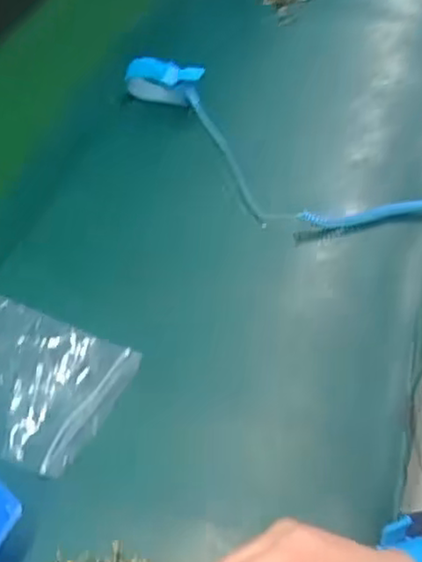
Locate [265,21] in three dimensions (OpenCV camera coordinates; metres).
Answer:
(0.058, -0.281, 0.753)

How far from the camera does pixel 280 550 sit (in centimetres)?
30.4

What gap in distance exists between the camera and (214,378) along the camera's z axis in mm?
546

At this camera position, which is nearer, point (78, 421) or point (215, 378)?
point (78, 421)

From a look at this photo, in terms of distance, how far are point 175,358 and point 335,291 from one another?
14.1 centimetres

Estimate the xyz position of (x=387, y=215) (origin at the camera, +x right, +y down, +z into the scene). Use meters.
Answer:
(0.140, -0.051, 0.541)

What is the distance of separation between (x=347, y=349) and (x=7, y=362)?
0.27 meters

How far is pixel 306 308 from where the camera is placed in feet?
1.79

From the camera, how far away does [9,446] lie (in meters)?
0.40

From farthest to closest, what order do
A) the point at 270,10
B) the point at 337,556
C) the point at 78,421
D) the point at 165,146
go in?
the point at 270,10 → the point at 165,146 → the point at 78,421 → the point at 337,556

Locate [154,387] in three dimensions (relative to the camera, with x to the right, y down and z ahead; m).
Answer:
(-0.047, 0.088, 0.547)

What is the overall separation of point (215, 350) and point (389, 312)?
0.468 feet

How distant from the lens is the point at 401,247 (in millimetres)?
544

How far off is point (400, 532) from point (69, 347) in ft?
0.78

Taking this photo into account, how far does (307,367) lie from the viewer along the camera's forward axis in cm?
54.3

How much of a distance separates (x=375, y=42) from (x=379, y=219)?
41.9 centimetres

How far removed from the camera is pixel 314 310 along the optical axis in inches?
21.45

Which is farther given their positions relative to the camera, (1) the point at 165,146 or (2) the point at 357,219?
(1) the point at 165,146

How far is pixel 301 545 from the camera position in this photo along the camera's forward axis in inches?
12.03

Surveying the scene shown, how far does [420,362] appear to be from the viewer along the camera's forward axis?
1.482 feet

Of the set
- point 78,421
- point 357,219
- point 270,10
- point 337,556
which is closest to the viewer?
point 337,556

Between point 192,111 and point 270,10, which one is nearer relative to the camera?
point 192,111

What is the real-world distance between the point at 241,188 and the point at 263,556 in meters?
0.34
